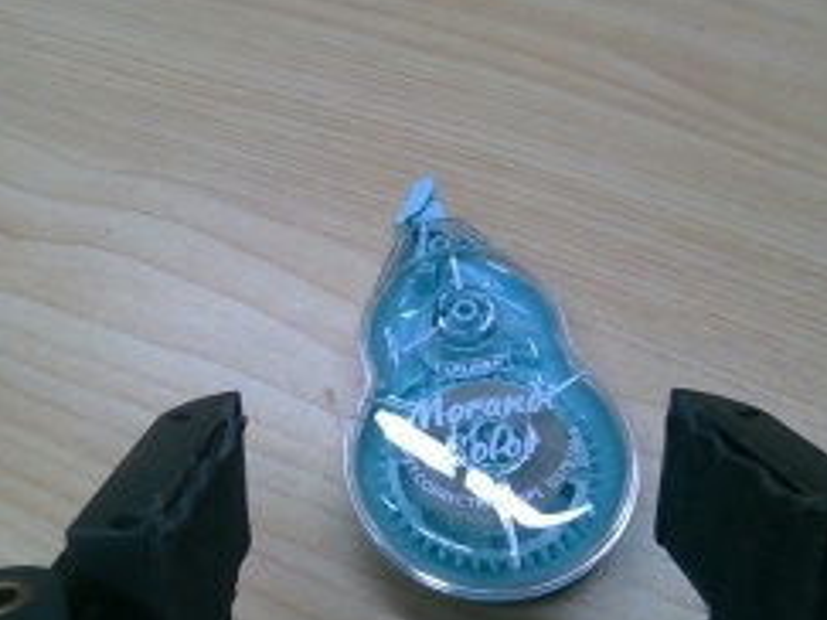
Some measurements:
What is the maximum extent of the teal correction tape dispenser?
1) 0.069 meters
2) 0.112 meters
3) 0.042 meters
1
how wide the teal correction tape dispenser is?
1) 0.049 meters
2) 0.070 meters
3) 0.145 meters
4) 0.101 meters
1
